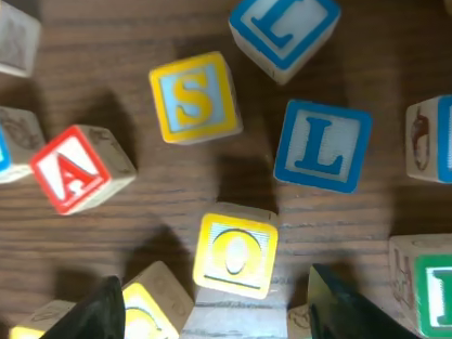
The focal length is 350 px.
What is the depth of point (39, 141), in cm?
17.9
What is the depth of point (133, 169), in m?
0.171
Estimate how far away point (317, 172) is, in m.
0.129
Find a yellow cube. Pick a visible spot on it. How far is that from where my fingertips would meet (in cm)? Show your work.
Where the fingertips would meet: at (203, 301), depth ≈ 9.5 cm
Yellow cube: at (237, 235), depth ≈ 13.6 cm
Forward = object depth - fingertip depth = 13.6 - 9.5 = 4.1 cm
Right of the fingertips ≈ 1.3 cm
Down from the fingertips ≈ -1.1 cm
Straight-line distance = √(forward² + right² + down²) = √(4.1² + 1.3² + (-1.1)²) = 4.4 cm
